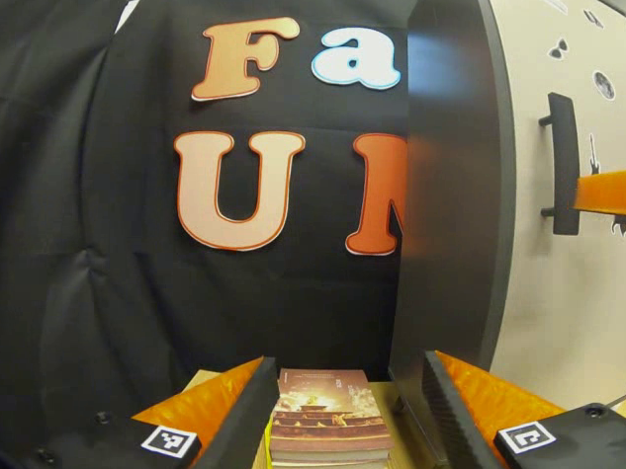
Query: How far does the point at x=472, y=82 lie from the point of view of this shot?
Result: Roughly 28.7 centimeters.
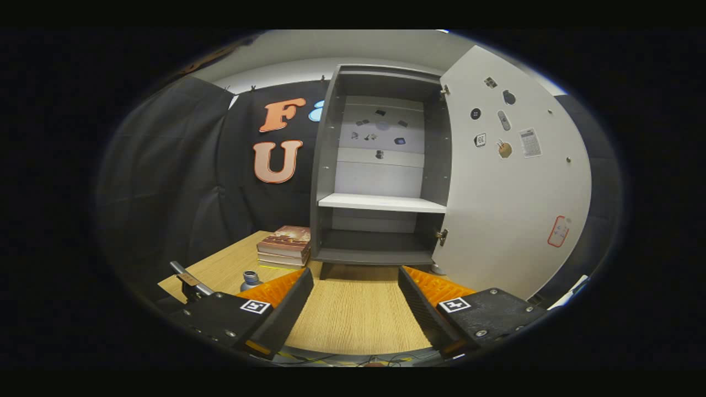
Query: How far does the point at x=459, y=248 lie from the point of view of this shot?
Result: Roughly 37.9 centimeters.
